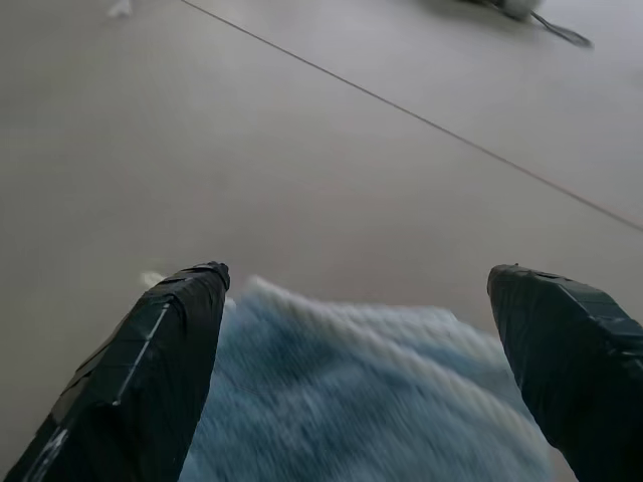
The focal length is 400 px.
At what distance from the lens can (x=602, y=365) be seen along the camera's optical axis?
0.207ft

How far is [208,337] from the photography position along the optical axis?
0.270 ft

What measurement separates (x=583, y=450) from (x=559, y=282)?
29 mm

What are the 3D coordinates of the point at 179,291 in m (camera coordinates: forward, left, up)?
(0.076, 0.026, -0.009)

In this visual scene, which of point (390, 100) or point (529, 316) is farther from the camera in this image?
point (390, 100)

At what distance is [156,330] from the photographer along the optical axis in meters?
0.065

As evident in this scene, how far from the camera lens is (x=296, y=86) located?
0.275 meters

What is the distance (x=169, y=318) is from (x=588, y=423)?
0.070 m

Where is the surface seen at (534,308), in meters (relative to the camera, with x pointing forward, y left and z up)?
(0.079, -0.043, -0.012)

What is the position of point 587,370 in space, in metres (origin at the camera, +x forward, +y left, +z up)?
(0.064, -0.043, -0.020)

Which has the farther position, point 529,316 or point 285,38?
point 285,38

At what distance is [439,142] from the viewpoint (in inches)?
10.06

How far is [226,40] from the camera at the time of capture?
0.987 feet

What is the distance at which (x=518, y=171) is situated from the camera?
9.75 inches

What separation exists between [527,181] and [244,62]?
206 millimetres

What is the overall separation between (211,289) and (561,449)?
0.251ft

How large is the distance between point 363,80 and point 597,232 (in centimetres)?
17.6

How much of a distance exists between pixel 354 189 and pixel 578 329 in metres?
0.161

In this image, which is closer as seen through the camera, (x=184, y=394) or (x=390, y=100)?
(x=184, y=394)

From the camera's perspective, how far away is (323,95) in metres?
0.272

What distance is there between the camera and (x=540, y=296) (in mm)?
78
